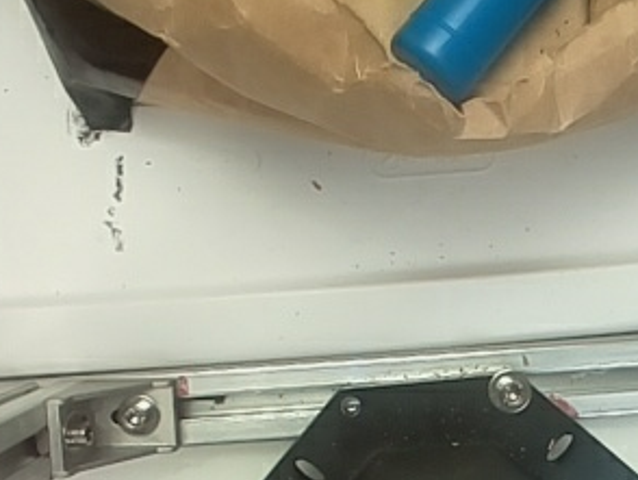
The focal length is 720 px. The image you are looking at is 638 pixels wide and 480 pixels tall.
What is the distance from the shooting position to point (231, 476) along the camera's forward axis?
0.30m

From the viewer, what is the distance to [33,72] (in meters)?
0.31

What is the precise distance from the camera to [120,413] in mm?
292

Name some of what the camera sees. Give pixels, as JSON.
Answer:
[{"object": "metal rail", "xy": [276, 413]}]

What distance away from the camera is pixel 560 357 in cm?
28.0
